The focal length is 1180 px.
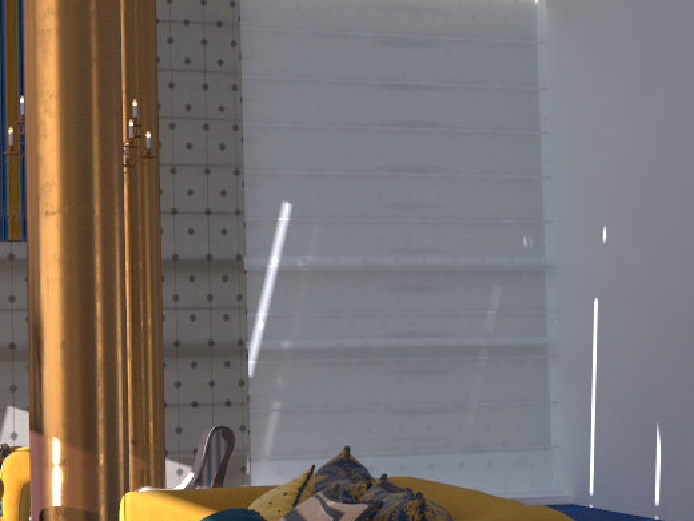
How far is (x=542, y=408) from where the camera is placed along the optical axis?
12.9 meters

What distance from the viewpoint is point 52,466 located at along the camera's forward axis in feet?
19.4

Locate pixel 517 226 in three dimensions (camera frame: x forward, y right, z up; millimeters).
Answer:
(13118, 1885, 374)

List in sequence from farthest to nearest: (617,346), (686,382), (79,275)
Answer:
(617,346), (686,382), (79,275)

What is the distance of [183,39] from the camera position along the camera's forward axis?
12.8 metres

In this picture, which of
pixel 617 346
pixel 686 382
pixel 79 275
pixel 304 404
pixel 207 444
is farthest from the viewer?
pixel 304 404

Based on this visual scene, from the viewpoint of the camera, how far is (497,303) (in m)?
12.9

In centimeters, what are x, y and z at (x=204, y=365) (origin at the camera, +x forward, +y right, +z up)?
(1238, -148, -110)

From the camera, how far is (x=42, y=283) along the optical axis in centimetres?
603

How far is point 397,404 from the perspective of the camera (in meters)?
12.6

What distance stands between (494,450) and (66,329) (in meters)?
7.60

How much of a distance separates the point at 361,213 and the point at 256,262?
125cm

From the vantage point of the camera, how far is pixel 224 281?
1253cm

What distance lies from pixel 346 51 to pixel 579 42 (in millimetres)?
2481

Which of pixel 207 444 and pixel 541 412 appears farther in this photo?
pixel 541 412

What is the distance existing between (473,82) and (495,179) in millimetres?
1102

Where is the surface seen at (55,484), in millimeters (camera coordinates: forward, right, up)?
(5882, -1451, -1113)

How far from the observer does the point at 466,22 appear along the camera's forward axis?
13297mm

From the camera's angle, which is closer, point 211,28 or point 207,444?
point 207,444

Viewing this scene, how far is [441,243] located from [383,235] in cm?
65

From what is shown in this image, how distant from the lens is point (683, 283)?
10211 millimetres

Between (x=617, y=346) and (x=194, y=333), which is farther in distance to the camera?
(x=194, y=333)

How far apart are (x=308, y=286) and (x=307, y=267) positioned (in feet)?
0.65
